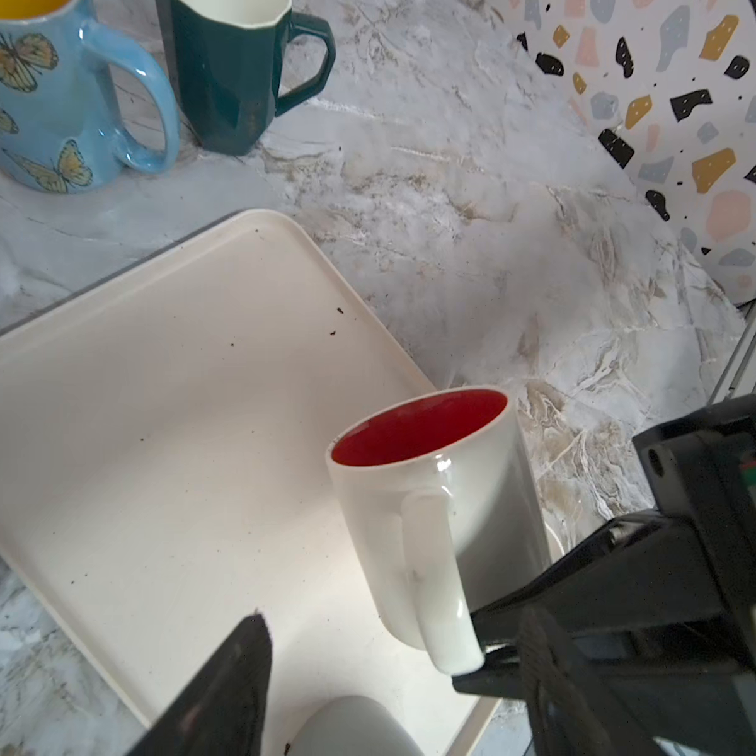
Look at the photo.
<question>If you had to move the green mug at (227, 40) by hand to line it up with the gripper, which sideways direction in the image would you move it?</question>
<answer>Right</answer>
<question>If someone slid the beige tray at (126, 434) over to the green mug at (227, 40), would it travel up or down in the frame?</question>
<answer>Up</answer>
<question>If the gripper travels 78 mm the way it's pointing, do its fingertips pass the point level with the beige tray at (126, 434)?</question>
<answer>No</answer>
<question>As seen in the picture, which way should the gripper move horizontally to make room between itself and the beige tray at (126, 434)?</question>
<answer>Right</answer>
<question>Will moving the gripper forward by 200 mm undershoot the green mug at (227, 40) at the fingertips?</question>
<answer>Yes</answer>
